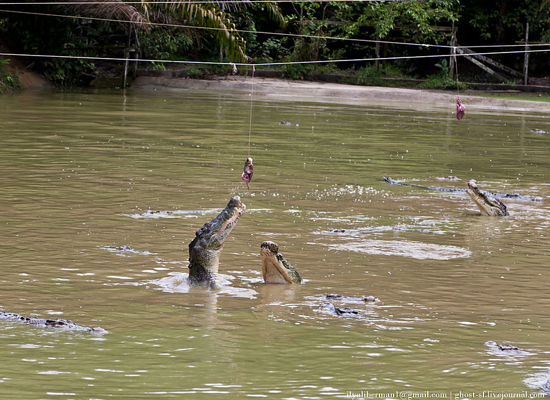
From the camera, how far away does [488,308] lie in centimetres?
1210

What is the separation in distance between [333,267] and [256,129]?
20.4 m

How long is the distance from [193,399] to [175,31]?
45.3m

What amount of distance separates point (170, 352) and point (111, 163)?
14395 mm

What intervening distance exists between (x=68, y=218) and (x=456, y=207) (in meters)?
5.38

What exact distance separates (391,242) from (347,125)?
69.8 feet

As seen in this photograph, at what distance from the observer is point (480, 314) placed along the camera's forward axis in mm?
11773

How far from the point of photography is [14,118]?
109ft

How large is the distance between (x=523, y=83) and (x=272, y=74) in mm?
8770

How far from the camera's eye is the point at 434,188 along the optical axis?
22641 millimetres

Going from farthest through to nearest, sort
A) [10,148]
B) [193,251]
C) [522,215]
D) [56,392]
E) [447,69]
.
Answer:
[447,69] > [10,148] > [522,215] > [193,251] > [56,392]

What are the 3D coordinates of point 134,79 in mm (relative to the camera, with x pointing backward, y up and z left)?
(-56687, 4104, 4778)

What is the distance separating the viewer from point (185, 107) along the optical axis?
42406mm

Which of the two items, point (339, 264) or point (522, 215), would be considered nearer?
point (339, 264)

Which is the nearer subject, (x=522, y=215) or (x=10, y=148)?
(x=522, y=215)

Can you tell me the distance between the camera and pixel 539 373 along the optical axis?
936 centimetres

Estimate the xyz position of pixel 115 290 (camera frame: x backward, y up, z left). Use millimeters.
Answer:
(-12242, -667, 1166)

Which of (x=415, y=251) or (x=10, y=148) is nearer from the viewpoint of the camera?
(x=415, y=251)

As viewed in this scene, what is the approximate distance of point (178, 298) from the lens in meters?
12.2

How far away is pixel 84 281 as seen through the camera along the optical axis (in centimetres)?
1266

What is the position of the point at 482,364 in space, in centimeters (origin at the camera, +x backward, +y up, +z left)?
(-967, -95, -120)

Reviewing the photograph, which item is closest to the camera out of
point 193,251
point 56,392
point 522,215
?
point 56,392

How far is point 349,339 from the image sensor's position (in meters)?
10.4
